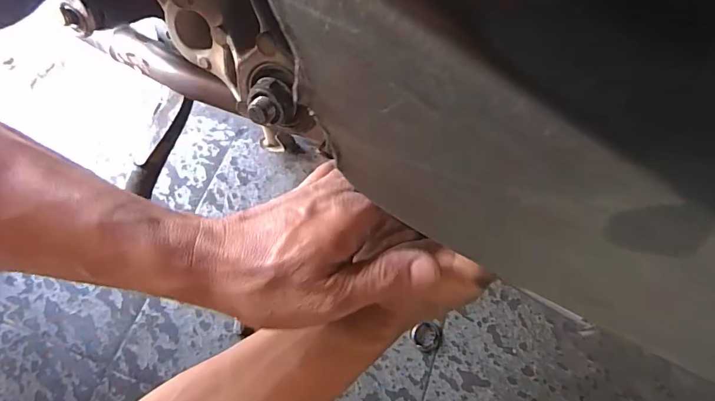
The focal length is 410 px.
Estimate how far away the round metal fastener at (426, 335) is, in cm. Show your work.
Opposite edges: (409, 336), (442, 336)
True size: about 3.2 cm
Size in pixels = 442 - 409 = 33 px
Distance = focal length * true size / size in pixels = 410 * 3.2 / 33 = 39.8 cm
